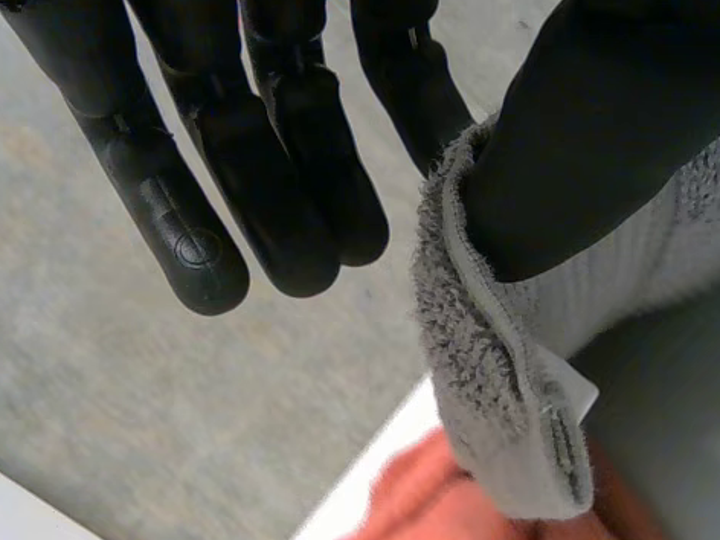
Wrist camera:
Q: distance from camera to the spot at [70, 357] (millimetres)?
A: The camera is 581 mm from the spot at [70, 357].
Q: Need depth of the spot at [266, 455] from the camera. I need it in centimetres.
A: It's about 61.0 cm away.
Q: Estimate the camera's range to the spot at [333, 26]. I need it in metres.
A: Looks like 0.586 m.
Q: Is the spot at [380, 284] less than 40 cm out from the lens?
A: no
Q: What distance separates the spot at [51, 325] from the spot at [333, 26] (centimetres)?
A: Approximately 39.5 cm.
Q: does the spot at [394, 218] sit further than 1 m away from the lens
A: no
